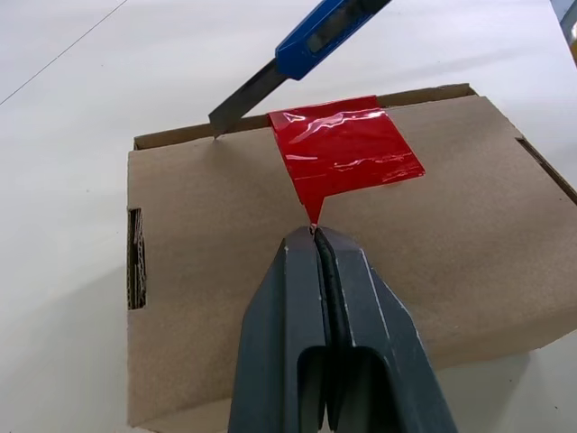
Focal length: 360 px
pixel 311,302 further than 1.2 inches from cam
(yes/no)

Yes

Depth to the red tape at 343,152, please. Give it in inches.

About 5.0 inches

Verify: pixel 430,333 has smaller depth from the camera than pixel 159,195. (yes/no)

Yes

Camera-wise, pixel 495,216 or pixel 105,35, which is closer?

Pixel 495,216

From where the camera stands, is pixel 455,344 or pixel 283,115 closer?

Pixel 455,344

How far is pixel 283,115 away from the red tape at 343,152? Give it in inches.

About 1.2 inches

